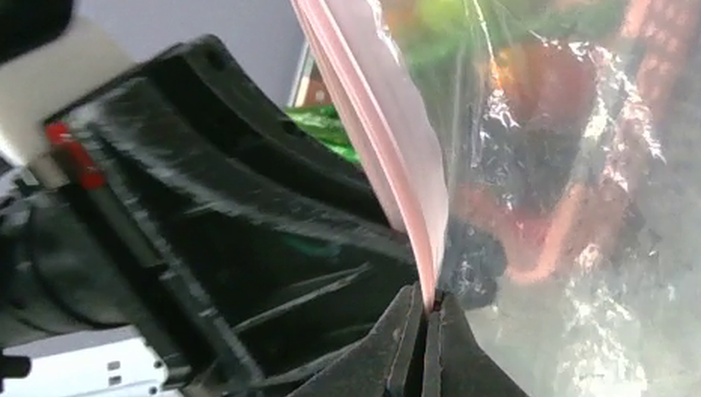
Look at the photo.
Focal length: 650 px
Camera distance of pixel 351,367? ~0.095 metres
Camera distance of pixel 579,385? ~0.412 metres
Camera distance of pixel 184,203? ~0.196 metres
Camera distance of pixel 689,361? ~0.354 metres
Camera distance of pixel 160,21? ~0.697 metres
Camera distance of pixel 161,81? ~0.201 metres
